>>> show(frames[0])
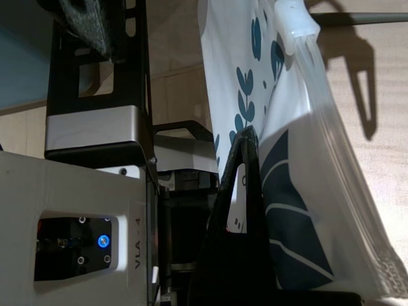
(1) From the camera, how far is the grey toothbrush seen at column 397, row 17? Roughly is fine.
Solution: About 232 millimetres
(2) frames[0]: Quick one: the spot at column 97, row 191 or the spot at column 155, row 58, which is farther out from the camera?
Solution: The spot at column 155, row 58
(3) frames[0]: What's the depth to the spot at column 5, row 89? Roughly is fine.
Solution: About 1223 millimetres
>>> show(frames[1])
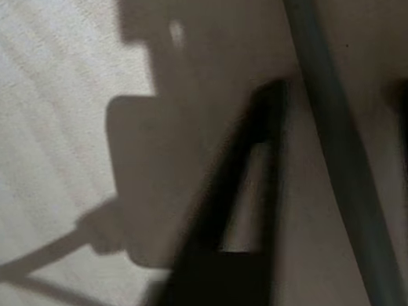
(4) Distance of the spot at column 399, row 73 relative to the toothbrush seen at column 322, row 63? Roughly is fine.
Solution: About 19 millimetres
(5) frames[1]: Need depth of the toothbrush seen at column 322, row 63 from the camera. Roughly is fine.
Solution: About 113 millimetres
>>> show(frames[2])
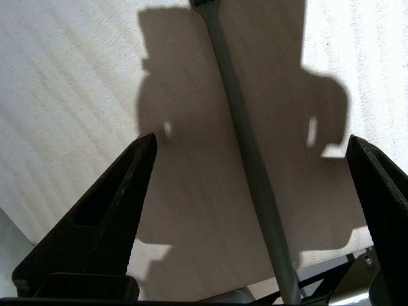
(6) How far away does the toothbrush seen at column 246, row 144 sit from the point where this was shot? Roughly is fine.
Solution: About 121 millimetres
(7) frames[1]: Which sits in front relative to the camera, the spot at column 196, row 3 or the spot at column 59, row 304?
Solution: The spot at column 196, row 3
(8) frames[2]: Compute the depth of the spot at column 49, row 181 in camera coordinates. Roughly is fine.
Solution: About 145 millimetres
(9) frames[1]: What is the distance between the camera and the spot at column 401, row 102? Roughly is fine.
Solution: About 114 millimetres
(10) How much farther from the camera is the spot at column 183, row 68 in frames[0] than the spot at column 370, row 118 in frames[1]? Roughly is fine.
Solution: 1085 millimetres
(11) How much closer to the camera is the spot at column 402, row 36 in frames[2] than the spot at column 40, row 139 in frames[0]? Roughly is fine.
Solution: 1223 millimetres
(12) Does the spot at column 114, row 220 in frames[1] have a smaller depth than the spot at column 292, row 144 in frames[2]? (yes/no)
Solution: No
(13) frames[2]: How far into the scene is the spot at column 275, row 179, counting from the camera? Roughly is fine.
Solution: About 110 millimetres
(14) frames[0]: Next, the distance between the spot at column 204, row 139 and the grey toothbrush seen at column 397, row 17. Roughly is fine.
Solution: About 629 millimetres
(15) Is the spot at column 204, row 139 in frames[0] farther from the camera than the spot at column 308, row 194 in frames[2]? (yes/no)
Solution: Yes
